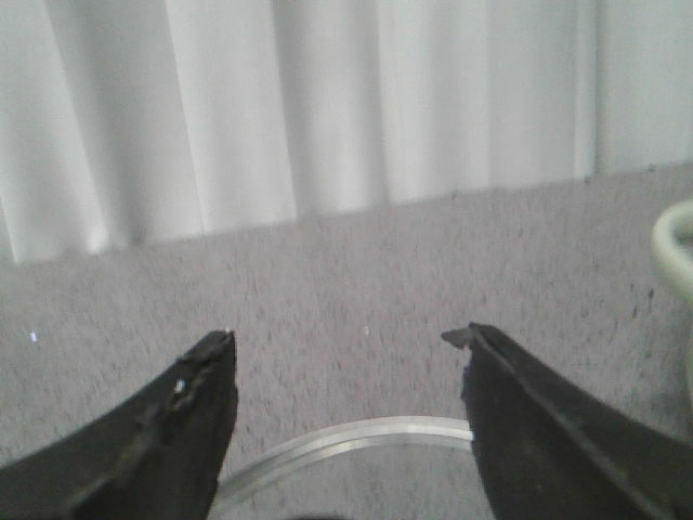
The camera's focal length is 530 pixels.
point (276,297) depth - 41.3 centimetres
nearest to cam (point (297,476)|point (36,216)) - Point (297,476)
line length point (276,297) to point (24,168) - 29.6 centimetres
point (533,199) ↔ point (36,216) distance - 48.5 centimetres
